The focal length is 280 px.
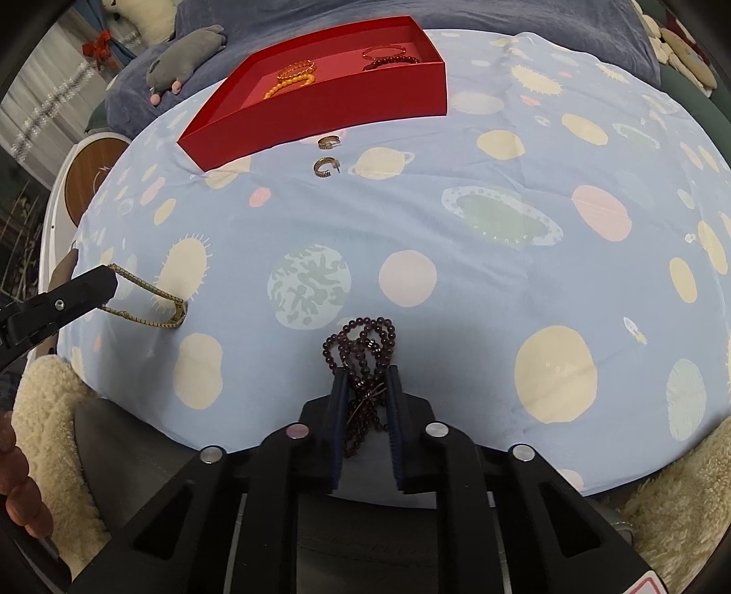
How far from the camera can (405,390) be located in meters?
0.124

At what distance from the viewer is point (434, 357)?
0.126 meters

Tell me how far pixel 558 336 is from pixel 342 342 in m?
0.107

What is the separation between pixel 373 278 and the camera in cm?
14.7

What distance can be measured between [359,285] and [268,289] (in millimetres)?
55

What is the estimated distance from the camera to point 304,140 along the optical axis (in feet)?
0.674

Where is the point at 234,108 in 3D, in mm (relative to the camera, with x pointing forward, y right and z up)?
(263, -167, 251)

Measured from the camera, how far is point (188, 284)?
0.588 ft

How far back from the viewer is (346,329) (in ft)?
0.458

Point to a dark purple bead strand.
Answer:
(363, 347)

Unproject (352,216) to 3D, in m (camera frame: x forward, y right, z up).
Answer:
(0.163, -0.009, 0.055)

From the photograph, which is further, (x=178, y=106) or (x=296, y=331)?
(x=178, y=106)

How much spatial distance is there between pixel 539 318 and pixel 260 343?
147mm

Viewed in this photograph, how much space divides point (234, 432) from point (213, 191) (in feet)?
0.658

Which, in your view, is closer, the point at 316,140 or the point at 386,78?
the point at 386,78

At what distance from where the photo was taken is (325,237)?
162mm

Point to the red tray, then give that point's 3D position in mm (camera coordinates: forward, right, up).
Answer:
[329, 114], at (186, -30, 153)

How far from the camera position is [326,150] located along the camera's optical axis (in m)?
0.193

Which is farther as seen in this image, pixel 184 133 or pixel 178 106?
pixel 178 106
